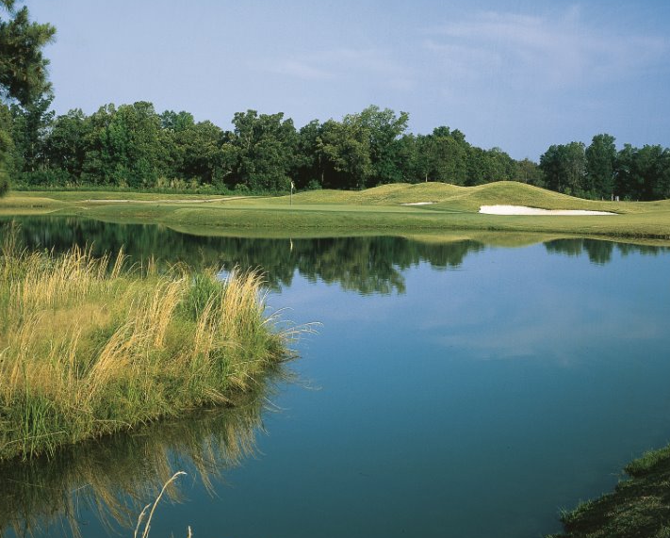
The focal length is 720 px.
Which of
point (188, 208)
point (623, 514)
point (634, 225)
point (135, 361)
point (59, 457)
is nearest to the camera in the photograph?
point (623, 514)

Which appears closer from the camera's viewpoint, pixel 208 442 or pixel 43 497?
pixel 43 497

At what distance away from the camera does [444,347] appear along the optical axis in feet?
43.7

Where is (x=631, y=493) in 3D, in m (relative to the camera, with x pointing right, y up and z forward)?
(2.67, -2.01, 6.61)

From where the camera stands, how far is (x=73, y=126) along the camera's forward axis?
251 ft

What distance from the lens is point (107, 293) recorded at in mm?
12087

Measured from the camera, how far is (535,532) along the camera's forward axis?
20.7 ft

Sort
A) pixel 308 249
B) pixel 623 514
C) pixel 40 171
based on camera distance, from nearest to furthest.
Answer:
1. pixel 623 514
2. pixel 308 249
3. pixel 40 171

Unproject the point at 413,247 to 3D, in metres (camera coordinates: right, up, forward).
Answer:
(3.43, 0.96, 31.72)

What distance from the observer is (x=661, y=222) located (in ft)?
131

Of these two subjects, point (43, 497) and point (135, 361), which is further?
point (135, 361)

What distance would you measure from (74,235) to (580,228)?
26.5 metres

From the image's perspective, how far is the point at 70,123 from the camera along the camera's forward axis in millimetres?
76555

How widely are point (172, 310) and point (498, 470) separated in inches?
242

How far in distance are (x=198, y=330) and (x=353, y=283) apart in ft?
35.3

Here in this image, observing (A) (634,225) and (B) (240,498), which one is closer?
(B) (240,498)

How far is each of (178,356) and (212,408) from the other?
99 centimetres

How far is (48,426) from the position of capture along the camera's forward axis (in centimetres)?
785

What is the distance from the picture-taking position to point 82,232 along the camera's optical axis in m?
36.5

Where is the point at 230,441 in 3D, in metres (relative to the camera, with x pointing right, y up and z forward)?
(-1.22, -2.00, 8.40)

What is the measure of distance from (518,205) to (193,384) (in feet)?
145

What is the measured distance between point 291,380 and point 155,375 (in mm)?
2531

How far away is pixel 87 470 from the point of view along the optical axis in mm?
7325
